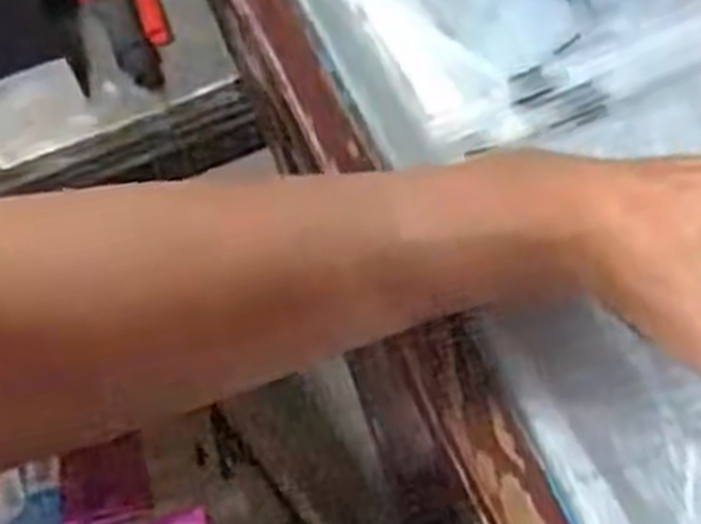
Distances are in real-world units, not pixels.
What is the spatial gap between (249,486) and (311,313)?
543 mm

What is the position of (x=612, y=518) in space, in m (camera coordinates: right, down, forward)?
(0.081, 0.080, 0.341)

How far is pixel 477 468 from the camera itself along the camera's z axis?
351 mm

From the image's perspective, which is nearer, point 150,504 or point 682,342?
point 682,342

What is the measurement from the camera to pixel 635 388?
0.367 meters

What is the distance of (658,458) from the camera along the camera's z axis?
0.354 meters

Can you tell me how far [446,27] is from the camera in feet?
1.451

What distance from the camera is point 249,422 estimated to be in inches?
34.10

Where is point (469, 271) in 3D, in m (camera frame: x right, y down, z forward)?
(0.036, 0.003, 0.340)

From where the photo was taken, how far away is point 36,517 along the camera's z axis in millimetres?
894

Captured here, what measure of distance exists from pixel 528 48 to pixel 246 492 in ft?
1.688

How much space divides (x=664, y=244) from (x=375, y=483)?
0.540 m

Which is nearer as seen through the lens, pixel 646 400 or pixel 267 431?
pixel 646 400

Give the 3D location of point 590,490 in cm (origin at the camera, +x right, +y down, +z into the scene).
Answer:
(7.5, 7.2, 34.5)

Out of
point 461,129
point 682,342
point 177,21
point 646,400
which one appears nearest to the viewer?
point 682,342

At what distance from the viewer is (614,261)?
33.1cm

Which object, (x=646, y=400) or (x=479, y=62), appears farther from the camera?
(x=479, y=62)

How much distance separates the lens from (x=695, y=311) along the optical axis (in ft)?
1.073

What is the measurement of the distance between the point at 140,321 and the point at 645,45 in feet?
0.762

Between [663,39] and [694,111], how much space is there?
34mm

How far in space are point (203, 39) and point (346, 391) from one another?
0.583 metres

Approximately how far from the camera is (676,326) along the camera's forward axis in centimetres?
32.9

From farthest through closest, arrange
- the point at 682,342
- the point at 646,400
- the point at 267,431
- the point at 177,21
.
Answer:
the point at 177,21 → the point at 267,431 → the point at 646,400 → the point at 682,342
